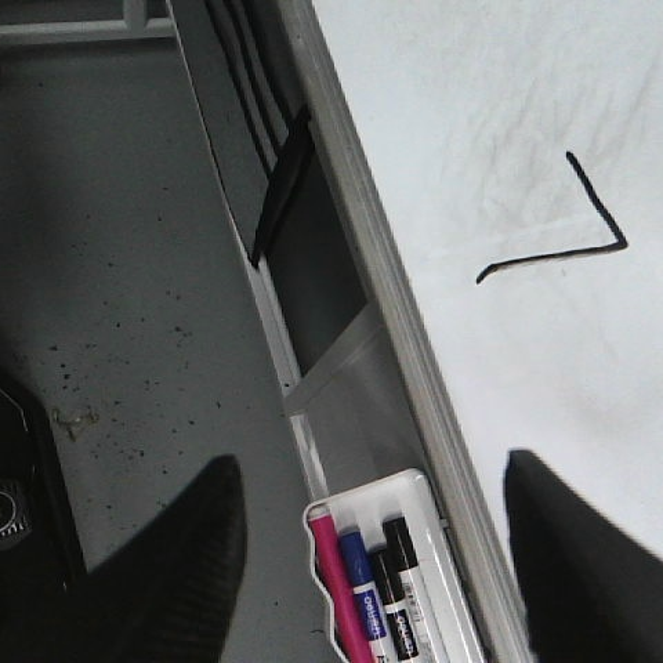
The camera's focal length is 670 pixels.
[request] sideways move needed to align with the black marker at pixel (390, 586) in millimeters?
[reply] right 8 millimetres
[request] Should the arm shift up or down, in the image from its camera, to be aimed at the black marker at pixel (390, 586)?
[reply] down
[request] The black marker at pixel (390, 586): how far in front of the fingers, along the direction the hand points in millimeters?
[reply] 240 millimetres
